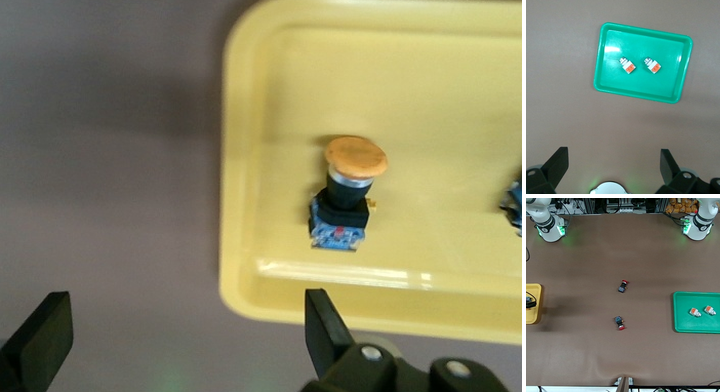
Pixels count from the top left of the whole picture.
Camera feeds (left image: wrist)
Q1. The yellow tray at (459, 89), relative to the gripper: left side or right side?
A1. right

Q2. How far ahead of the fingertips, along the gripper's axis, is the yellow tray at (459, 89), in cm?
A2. 8.5 centimetres

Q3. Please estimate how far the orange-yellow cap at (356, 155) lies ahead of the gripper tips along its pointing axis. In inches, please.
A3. 3.6 inches

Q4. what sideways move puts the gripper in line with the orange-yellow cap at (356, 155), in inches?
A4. 4.0 inches to the right

